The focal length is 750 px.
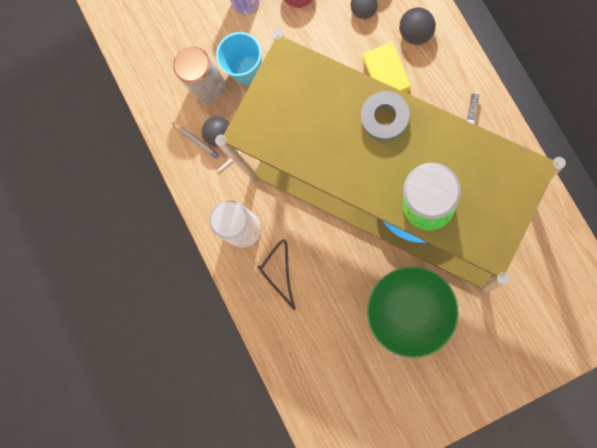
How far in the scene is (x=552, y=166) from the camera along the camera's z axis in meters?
1.051

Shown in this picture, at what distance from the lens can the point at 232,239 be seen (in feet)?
4.112

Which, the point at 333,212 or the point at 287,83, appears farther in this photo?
the point at 333,212

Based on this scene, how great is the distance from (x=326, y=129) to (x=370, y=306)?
337mm

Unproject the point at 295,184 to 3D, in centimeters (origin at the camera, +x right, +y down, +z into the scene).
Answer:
(-0.6, -7.1, 135.0)

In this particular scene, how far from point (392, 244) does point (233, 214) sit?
0.290m

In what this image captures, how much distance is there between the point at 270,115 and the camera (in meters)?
1.118

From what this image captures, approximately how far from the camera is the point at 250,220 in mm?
1269

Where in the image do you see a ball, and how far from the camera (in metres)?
[417,26], 1.315 metres

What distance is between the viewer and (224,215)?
1251 millimetres

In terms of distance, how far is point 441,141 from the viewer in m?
1.078

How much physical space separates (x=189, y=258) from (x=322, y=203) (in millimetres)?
897

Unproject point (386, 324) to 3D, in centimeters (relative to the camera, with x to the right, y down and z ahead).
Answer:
(15.2, 17.5, 129.6)

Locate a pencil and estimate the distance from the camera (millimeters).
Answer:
[196,140], 1396 millimeters

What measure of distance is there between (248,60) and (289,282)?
0.426m

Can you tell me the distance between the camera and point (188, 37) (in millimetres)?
1439

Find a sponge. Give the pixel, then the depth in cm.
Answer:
[386,67], 134.2 cm

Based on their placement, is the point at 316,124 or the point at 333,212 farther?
the point at 333,212

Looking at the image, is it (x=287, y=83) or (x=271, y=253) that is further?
(x=271, y=253)

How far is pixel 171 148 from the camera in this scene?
4.627 feet
